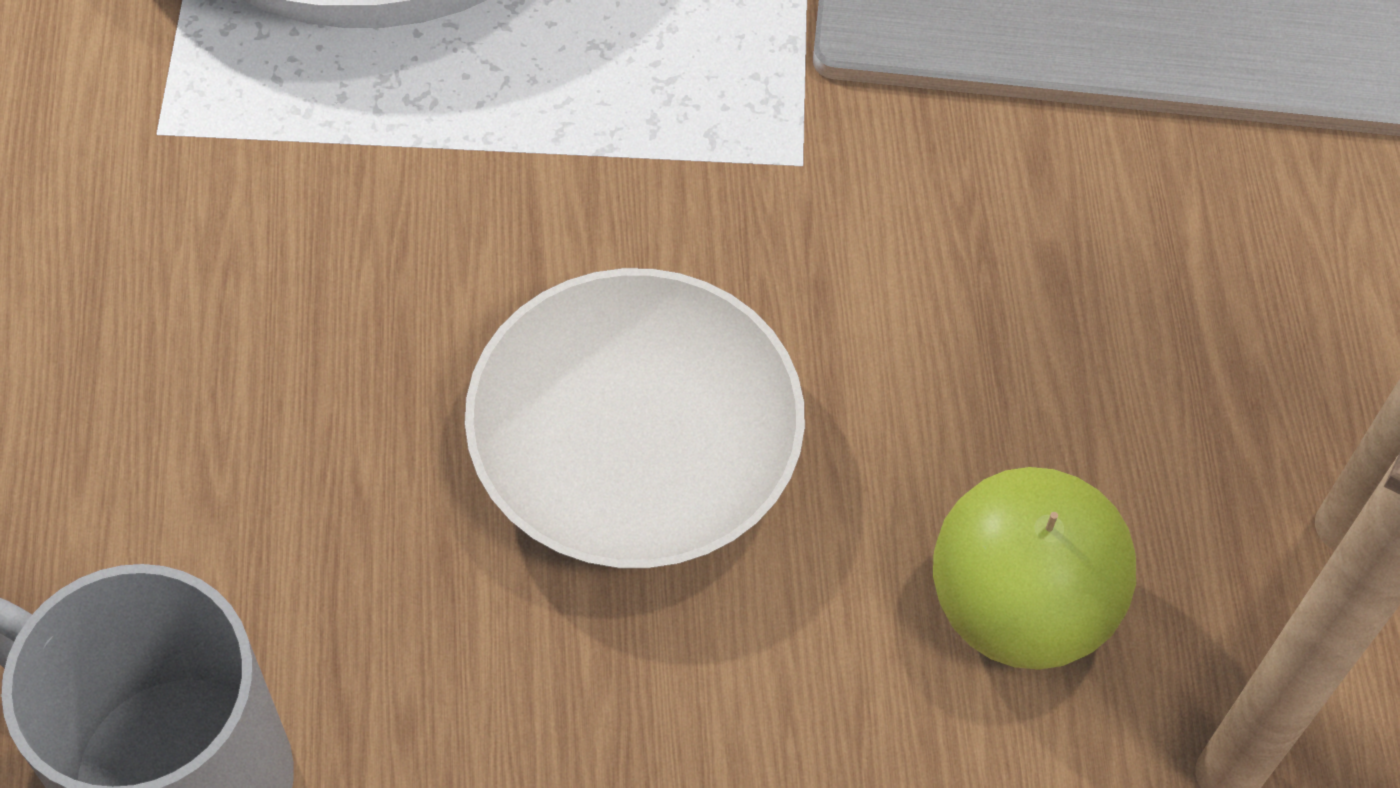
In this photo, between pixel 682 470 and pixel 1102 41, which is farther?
pixel 1102 41

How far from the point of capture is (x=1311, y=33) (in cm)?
91.6

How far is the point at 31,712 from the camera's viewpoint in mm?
701

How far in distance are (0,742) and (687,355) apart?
28.1 centimetres

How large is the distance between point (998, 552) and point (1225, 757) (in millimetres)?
101

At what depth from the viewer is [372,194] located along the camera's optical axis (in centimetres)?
88.1

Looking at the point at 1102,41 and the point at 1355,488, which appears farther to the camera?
the point at 1102,41

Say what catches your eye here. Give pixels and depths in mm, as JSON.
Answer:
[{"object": "bowl", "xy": [634, 418], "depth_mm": 832}]

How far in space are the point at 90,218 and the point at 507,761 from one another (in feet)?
0.92

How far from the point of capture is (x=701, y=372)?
0.84 metres

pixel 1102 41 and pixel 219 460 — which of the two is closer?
pixel 219 460

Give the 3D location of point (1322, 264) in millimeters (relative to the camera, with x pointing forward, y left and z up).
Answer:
(877, -245, 51)

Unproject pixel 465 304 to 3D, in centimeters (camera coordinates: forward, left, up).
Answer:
(85.8, 9.0, 3.4)

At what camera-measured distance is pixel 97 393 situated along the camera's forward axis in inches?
32.90

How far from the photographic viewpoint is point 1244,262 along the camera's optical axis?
34.51 inches

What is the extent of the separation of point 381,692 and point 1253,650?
31.0cm

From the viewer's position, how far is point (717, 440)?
828 millimetres

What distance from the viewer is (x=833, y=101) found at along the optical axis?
90.9 cm
